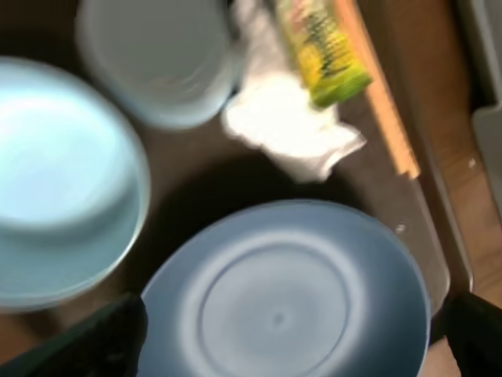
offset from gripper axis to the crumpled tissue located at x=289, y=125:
left: 0.4 cm, then up: 1.0 cm
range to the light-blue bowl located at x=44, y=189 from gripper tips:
19.5 cm
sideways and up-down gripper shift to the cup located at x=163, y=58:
left: 5.4 cm, then up: 5.9 cm
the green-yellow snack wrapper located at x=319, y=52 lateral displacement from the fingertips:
right: 1.5 cm
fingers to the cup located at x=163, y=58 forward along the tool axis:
7.8 cm
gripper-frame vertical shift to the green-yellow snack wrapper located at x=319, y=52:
up: 5.5 cm
